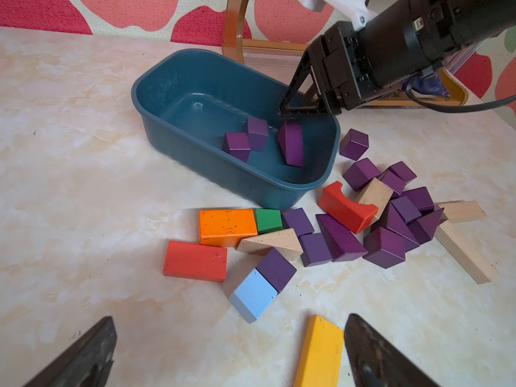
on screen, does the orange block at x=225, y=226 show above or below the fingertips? The orange block at x=225, y=226 appears above the fingertips in the image.
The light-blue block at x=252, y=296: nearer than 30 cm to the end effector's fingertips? yes
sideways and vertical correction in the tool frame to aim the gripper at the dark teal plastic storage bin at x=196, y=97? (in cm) To line the gripper up with the dark teal plastic storage bin at x=196, y=97 in its own frame, it should move 5.0 cm to the left and 5.8 cm up.
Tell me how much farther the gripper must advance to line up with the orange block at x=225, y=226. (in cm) 13.0 cm in the pointing direction.
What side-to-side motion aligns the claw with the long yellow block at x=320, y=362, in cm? For the long yellow block at x=320, y=362: 7.9 cm to the right.
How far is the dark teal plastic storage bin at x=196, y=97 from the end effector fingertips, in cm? That's about 33.8 cm.
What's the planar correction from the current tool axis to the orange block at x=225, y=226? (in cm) The alignment correction needed for the orange block at x=225, y=226 in the gripper's frame is 0.2 cm to the left and 4.0 cm down.
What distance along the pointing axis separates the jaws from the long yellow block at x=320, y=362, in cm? Estimated 5.1 cm.
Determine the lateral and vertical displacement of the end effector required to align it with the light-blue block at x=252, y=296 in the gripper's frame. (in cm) Aligning the claw with the light-blue block at x=252, y=296 in the gripper's frame takes 2.2 cm to the right and 7.4 cm down.
